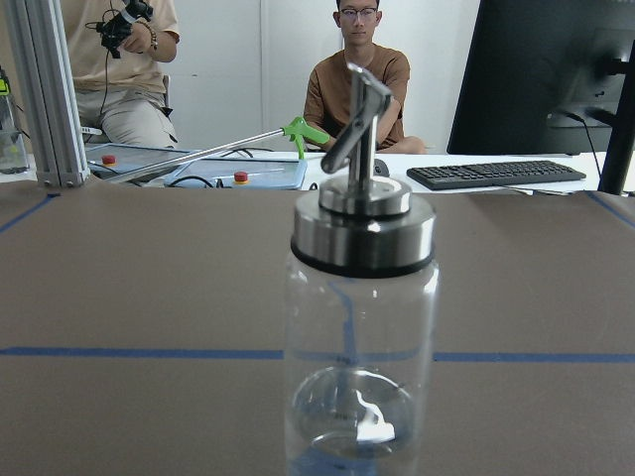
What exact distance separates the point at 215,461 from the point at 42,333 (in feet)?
0.65

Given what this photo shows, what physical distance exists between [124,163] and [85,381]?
2.894ft

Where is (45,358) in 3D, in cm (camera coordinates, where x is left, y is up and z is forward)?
(20.0, -8.9, 33.5)

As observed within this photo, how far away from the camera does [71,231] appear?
547mm

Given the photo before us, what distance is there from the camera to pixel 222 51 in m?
2.39

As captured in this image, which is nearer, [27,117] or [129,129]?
[27,117]

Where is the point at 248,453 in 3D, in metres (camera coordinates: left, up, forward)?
(0.040, -0.125, 0.264)

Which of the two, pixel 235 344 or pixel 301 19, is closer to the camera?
pixel 235 344

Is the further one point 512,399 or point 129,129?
point 129,129

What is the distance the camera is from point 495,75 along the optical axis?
748 millimetres

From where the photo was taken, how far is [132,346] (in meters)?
0.35

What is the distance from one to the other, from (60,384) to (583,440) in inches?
13.37

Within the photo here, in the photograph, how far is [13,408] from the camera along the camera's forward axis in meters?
0.29

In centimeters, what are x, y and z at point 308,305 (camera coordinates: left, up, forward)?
(0.4, -2.3, 15.1)

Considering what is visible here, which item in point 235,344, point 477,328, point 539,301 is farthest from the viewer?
point 539,301

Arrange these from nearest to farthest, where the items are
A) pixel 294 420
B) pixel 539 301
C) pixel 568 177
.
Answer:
pixel 294 420 → pixel 539 301 → pixel 568 177

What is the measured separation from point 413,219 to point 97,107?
67.40 inches

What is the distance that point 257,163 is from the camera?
114.3 centimetres

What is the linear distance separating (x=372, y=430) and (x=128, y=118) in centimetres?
158.9

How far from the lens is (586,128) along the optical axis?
2.768ft

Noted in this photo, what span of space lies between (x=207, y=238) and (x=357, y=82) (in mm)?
419

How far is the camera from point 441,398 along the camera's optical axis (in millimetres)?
310

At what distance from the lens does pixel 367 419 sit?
16.9 centimetres
